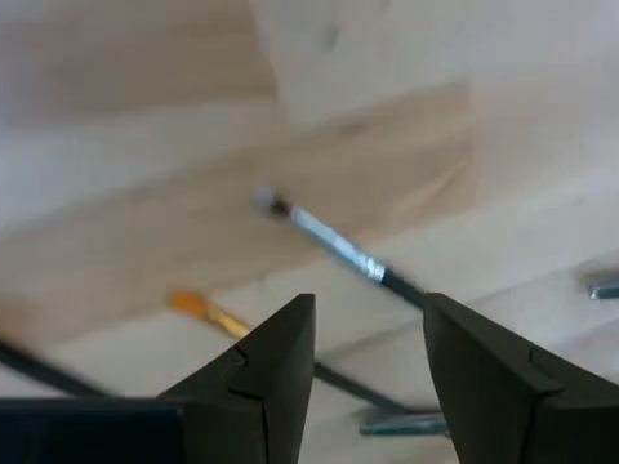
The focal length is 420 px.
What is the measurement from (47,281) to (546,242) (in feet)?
0.54

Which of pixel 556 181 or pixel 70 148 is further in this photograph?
pixel 556 181

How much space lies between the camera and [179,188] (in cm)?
11.6

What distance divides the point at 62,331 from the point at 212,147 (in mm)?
82

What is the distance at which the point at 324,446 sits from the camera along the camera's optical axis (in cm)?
20.4

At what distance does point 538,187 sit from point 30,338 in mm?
172

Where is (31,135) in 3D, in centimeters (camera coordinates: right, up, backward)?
(-6.6, 2.3, -10.3)

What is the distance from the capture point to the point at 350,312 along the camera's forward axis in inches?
6.00

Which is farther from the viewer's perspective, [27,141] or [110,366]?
[110,366]

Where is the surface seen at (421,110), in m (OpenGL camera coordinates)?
(0.030, 0.033, -0.112)

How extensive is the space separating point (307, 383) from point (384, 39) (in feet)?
0.27

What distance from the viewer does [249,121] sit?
0.11m

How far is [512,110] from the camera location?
0.377 feet

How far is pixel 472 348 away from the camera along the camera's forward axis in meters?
0.07

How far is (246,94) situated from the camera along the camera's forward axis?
0.10 m

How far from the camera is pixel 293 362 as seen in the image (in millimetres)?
74

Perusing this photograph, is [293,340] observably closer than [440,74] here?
Yes
